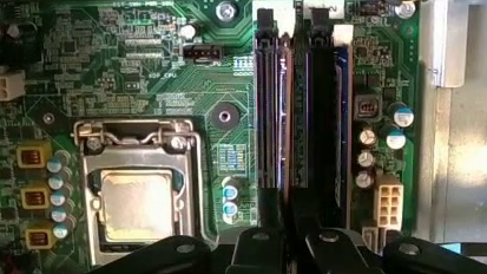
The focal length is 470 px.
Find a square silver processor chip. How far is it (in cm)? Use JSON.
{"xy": [137, 195], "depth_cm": 19.7}
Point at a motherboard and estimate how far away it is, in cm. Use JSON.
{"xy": [53, 136], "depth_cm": 19.9}
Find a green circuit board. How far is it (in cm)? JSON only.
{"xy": [96, 59], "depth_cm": 19.3}
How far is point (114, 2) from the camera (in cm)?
19.0
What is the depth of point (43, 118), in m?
0.197
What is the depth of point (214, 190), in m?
0.201
